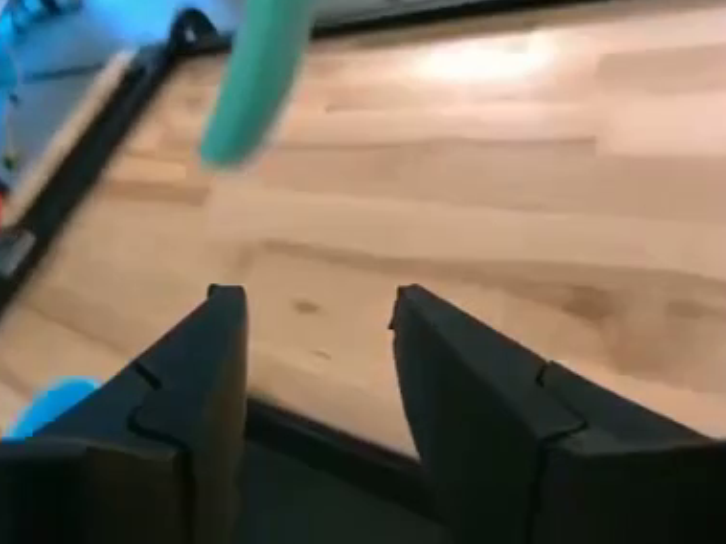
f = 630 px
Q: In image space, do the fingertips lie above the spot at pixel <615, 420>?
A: Yes.
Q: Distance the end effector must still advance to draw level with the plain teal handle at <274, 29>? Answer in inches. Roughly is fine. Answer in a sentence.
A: The along-axis distance from the fingertips to the plain teal handle at <274, 29> works out to 2 in.
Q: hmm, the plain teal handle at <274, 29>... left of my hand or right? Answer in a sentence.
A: From the hand's current position, the plain teal handle at <274, 29> is to the left.
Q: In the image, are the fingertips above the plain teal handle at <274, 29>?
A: No.
